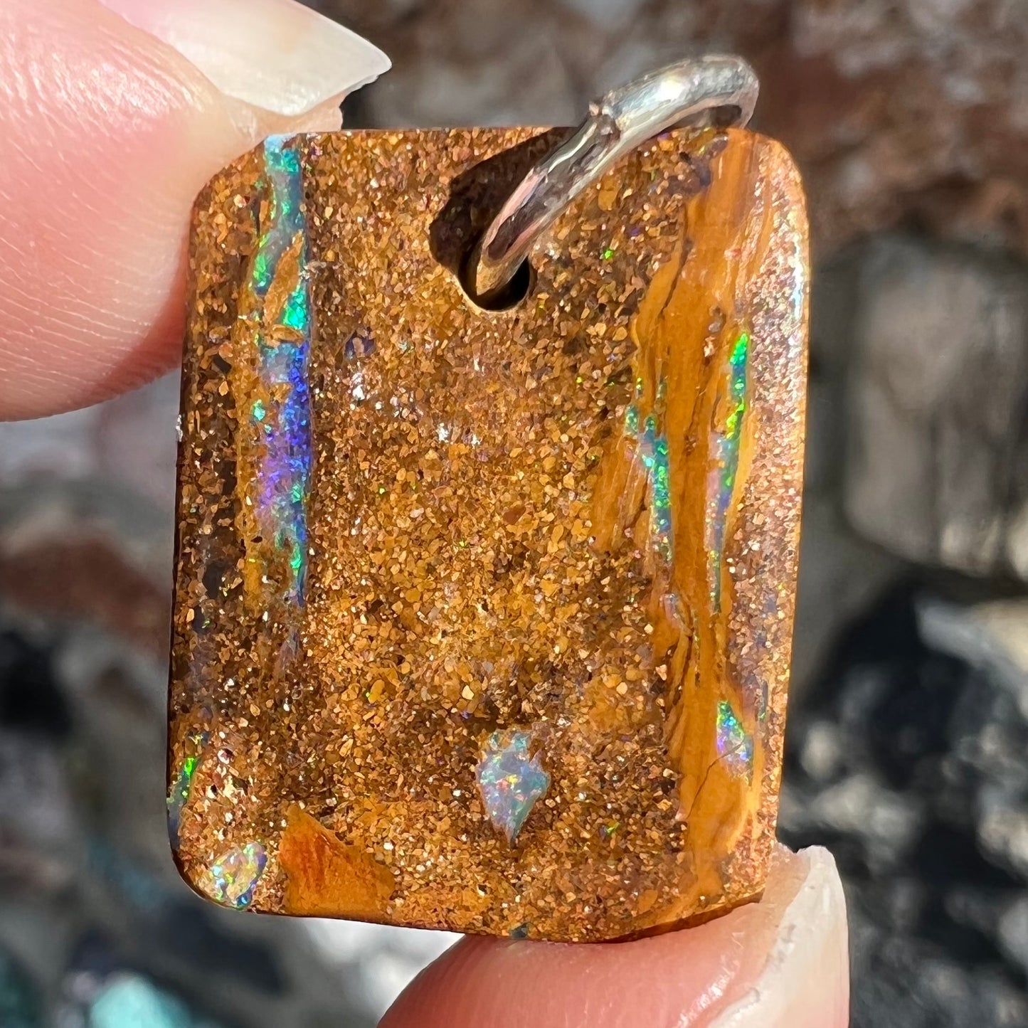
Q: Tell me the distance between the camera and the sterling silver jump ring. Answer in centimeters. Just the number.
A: 4.2
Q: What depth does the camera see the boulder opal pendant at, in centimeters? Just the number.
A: 4.5
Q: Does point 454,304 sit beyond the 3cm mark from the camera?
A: yes
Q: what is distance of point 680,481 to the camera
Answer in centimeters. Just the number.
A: 4.4
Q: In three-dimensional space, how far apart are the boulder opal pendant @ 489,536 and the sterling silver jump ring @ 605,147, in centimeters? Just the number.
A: 1.3
